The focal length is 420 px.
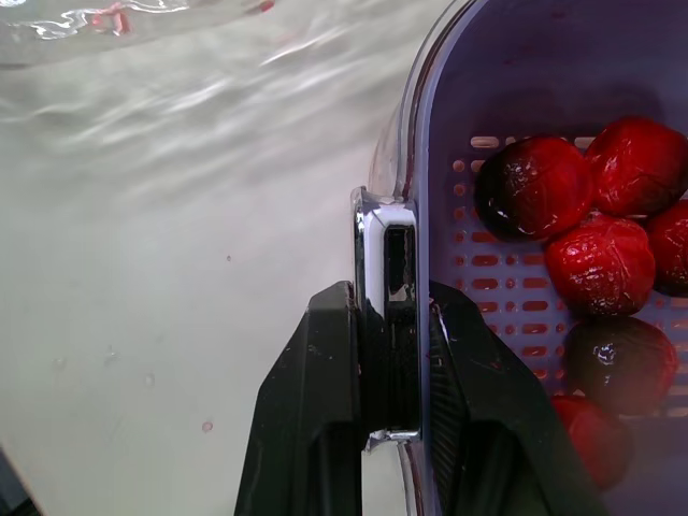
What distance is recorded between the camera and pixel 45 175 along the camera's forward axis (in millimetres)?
143

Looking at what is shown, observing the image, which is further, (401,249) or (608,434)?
(608,434)

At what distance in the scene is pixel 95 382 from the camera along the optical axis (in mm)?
147

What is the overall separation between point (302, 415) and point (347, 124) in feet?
0.382

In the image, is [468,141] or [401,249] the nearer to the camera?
[401,249]

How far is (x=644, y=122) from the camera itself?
12.7 centimetres

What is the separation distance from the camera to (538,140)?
12.5 centimetres

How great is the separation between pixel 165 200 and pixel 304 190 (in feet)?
0.162

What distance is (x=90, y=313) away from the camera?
146 millimetres

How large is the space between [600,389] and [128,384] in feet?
0.515

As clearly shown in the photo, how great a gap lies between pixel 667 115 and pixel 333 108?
111 mm

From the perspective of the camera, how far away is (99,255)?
146 millimetres

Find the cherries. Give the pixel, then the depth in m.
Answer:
(602,258), 0.125 m

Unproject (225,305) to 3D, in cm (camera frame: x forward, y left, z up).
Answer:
(15.1, 4.3, -1.7)

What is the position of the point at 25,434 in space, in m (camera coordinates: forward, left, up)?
(0.146, 0.112, -0.062)

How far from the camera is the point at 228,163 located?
0.150m

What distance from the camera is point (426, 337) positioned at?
0.075 m
